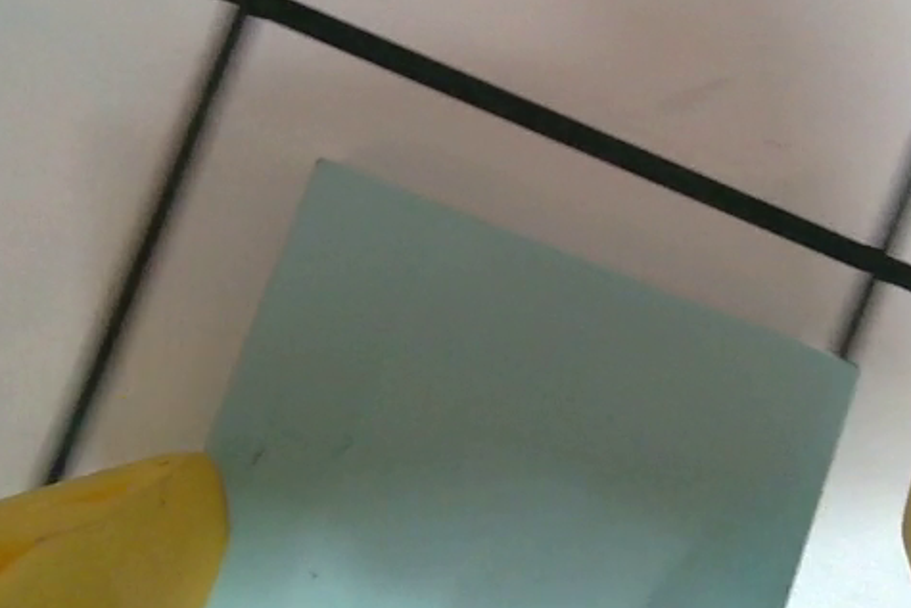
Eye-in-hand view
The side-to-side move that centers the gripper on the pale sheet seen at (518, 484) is 6mm left.
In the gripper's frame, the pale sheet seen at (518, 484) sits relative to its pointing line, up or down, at 2mm up.
